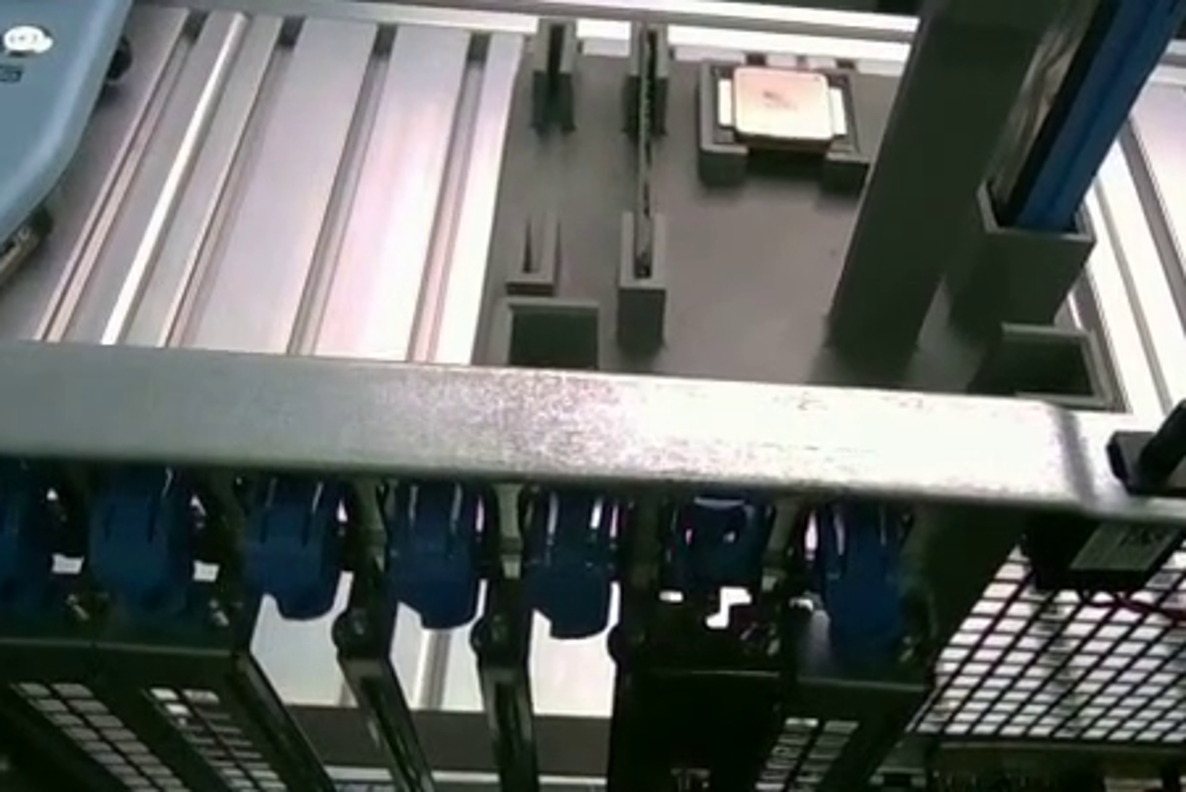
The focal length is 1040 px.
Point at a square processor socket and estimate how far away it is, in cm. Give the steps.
Pixel: (784, 106)
Edge pixels: (732, 101), (834, 112)
Span in pixels = √((834 - 732)² + (112 - 101)²) = 103 px
Real span ≈ 4.0 cm
Depth = focal length × real span / span in pixels = 1040 × 4.0 / 103 = 40.4 cm
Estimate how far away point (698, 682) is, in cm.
15.5
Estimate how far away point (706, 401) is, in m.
0.13
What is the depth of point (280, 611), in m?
0.15
